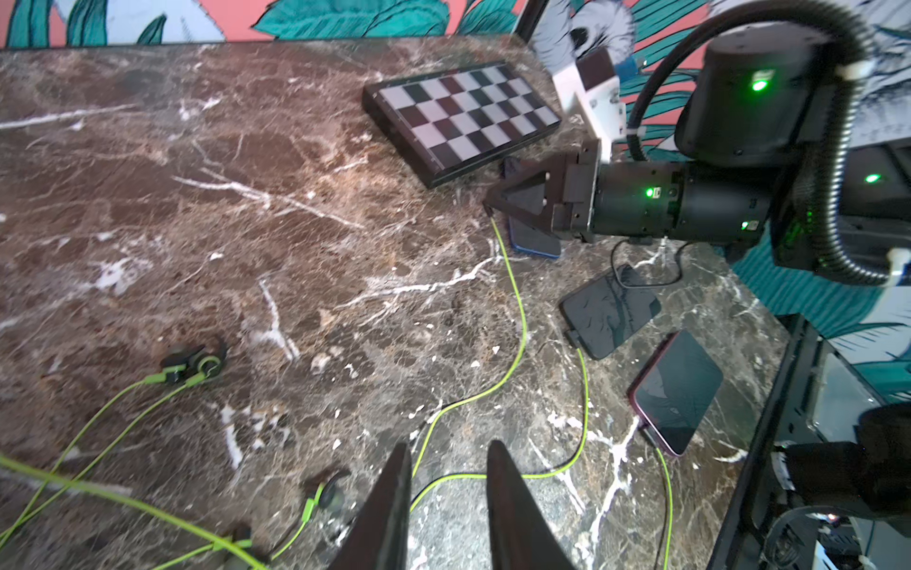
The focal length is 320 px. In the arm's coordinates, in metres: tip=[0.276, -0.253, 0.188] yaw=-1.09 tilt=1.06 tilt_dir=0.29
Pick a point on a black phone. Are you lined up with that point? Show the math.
Black phone: at (678, 383)
Where the gripper would land if lowered vertically: (369, 477)
Offset right in the image ≈ 0.338 m
Offset up in the image ≈ 0.090 m
Image right, in the arm's axes = (cos(yaw), sin(yaw)) = (cos(-1.09), sin(-1.09)) = (0.462, -0.887)
Image up, in the arm's axes = (-sin(yaw), cos(yaw)) = (0.887, 0.462)
Move = offset right × image right + offset up × image up = 0.338 × (0.462, -0.887) + 0.090 × (0.887, 0.462) = (0.236, -0.258) m
Goal = tip + move = (0.276, -0.253) + (0.236, -0.258) = (0.512, -0.511) m
Length of the move = √(0.236² + (-0.258)²) = 0.350 m
Lined up (within 0.02 m)? 0.350 ≥ 0.02, so no
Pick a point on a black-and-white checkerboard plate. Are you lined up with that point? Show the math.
Black-and-white checkerboard plate: at (457, 117)
Where the gripper would land if lowered vertically: (369, 477)
Offset right in the image ≈ 0.057 m
Offset up in the image ≈ 0.378 m
Image right, in the arm's axes = (cos(yaw), sin(yaw)) = (cos(-1.09), sin(-1.09)) = (0.462, -0.887)
Image up, in the arm's axes = (-sin(yaw), cos(yaw)) = (0.887, 0.462)
Move = offset right × image right + offset up × image up = 0.057 × (0.462, -0.887) + 0.378 × (0.887, 0.462) = (0.362, 0.124) m
Goal = tip + move = (0.276, -0.253) + (0.362, 0.124) = (0.638, -0.129) m
Length of the move = √(0.362² + 0.124²) = 0.383 m
Lined up (within 0.02 m)? 0.383 ≥ 0.02, so no
